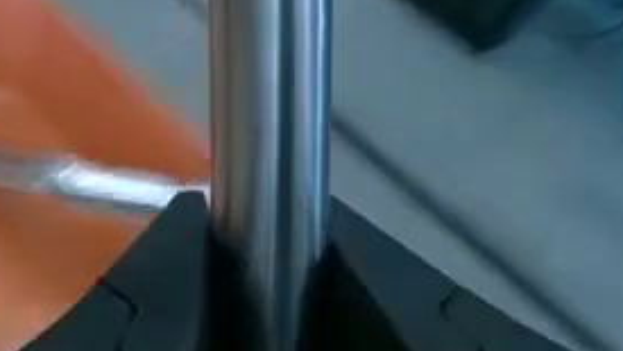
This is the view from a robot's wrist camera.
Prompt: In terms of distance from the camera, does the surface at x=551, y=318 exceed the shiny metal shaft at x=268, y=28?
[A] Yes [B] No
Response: [A] Yes

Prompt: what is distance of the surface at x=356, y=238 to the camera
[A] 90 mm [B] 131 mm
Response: [A] 90 mm

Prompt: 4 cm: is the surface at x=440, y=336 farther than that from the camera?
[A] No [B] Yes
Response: [B] Yes

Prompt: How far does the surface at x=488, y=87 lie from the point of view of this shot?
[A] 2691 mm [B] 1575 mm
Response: [A] 2691 mm

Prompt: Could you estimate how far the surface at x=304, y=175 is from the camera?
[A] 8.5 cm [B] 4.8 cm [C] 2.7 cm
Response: [A] 8.5 cm

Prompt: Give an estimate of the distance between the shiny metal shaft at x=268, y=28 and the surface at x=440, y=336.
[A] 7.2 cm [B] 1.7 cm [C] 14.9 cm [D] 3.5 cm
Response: [D] 3.5 cm

